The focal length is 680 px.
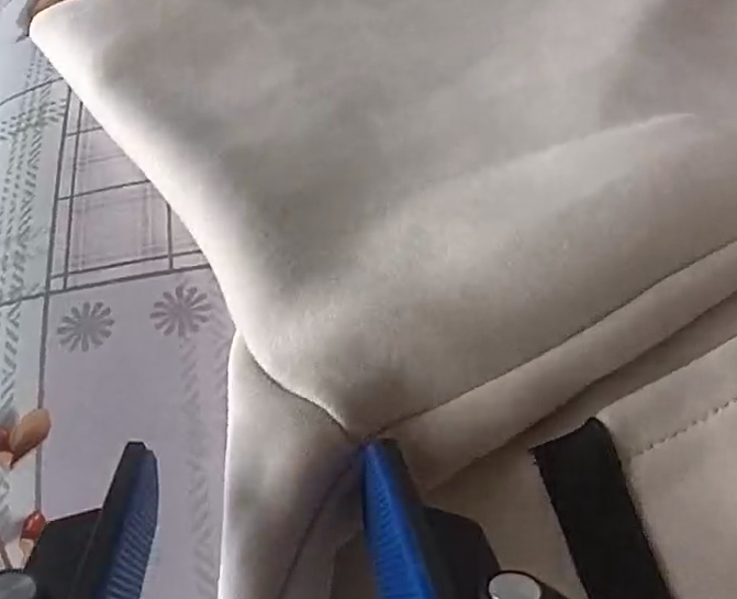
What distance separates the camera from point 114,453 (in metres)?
0.142

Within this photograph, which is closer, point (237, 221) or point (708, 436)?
point (708, 436)

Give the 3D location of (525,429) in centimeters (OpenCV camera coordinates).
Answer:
(3.4, 2.7, 14.0)

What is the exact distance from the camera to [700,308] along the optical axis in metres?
0.150

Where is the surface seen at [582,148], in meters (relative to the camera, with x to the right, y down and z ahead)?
(0.059, -0.040, 0.174)

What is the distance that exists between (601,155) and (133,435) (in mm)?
137

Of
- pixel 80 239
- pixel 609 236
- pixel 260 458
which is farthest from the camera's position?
pixel 80 239

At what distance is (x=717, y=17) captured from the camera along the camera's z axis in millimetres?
211

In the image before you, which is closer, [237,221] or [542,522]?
[542,522]

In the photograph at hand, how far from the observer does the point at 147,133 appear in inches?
7.08

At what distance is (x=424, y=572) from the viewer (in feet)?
0.285

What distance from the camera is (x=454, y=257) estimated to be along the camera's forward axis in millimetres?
151

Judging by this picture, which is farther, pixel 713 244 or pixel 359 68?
pixel 359 68

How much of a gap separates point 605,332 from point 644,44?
112 millimetres

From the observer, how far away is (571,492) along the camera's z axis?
0.132 m

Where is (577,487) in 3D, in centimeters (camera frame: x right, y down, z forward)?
(4.4, 3.8, 13.2)

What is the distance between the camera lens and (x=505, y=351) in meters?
0.142

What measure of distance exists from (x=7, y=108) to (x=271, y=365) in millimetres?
159

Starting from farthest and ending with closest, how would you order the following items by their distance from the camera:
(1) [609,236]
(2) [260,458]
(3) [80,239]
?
(3) [80,239]
(1) [609,236]
(2) [260,458]

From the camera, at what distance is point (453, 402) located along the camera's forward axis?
0.139 meters

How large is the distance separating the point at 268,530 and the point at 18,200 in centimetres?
13.3

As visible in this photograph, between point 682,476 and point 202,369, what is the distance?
4.39 inches

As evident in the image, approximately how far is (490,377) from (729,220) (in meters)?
0.077
